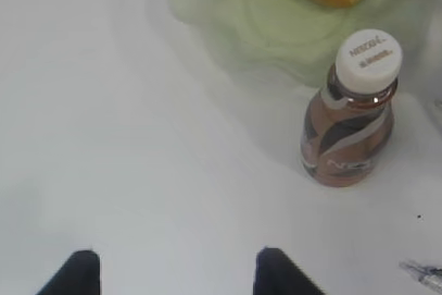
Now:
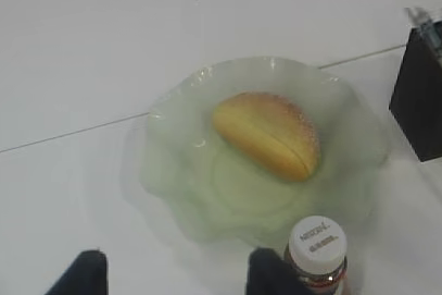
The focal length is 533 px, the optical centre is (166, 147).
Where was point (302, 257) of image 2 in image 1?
[350, 74]
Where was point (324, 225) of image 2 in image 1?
[378, 39]
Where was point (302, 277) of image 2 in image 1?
[346, 96]
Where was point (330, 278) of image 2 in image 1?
[376, 99]
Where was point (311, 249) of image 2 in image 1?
[361, 65]
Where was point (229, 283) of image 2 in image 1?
[261, 116]
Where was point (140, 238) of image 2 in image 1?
[168, 71]
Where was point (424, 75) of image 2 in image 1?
out of view
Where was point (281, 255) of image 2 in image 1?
[318, 87]
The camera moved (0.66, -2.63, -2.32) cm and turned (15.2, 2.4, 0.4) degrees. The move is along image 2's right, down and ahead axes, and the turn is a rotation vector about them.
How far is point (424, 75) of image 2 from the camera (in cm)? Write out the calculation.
Match in image 1: out of view, so can't triangulate
Depth by eye ≈ 46.9 cm
